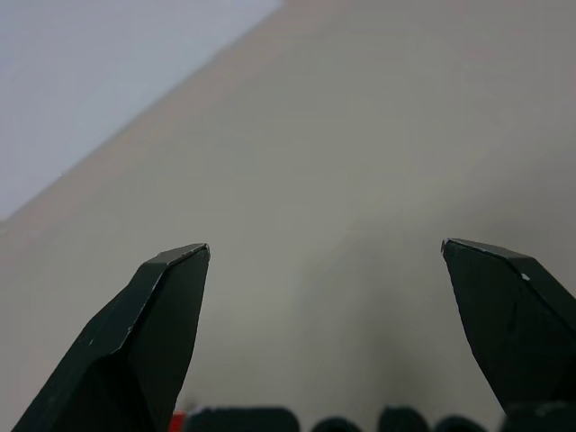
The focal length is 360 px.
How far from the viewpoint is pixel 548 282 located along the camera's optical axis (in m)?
0.069

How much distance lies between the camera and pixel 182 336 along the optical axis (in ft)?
0.256

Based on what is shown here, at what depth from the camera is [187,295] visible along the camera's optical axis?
0.273 feet

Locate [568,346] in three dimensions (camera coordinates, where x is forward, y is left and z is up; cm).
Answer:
(6.0, -4.9, -2.3)

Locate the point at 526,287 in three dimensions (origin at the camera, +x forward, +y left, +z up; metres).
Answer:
(0.069, -0.048, -0.014)

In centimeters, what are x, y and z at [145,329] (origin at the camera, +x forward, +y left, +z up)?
(6.3, 2.4, -2.0)

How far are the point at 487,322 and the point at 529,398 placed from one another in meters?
0.017

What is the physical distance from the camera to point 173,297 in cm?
7.4

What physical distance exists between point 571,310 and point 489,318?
0.061 ft

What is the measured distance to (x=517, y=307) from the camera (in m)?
0.071

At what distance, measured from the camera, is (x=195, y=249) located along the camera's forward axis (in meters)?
0.093

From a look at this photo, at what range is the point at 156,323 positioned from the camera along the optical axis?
67 millimetres

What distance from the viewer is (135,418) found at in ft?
0.203

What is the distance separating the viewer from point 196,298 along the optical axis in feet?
0.294
